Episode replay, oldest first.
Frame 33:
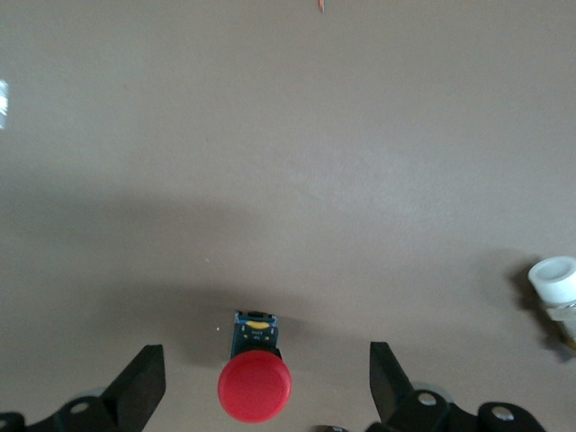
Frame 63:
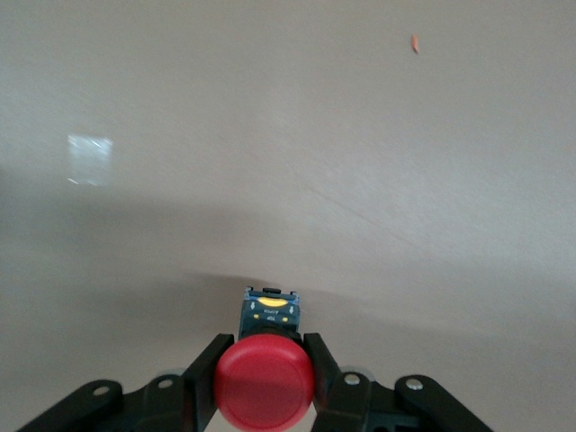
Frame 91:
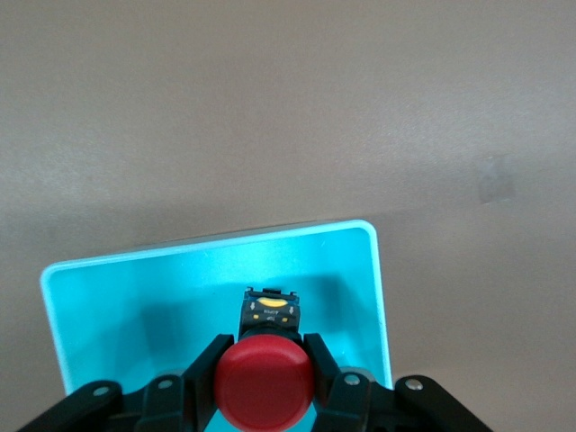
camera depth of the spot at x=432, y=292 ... 23.2 centimetres
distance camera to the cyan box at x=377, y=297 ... 15.6 centimetres
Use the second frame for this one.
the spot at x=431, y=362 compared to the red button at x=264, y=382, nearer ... the red button at x=264, y=382
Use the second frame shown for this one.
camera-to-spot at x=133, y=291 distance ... 22.7 centimetres
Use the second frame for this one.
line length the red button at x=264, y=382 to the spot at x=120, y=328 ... 14.5 centimetres
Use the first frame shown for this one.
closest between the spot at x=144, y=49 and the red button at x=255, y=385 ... the red button at x=255, y=385
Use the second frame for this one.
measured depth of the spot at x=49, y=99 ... 21.7 centimetres
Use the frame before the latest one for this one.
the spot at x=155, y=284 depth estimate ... 22.8 centimetres
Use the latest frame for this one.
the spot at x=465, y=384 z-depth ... 24.1 centimetres
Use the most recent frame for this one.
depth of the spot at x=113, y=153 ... 20.8 centimetres
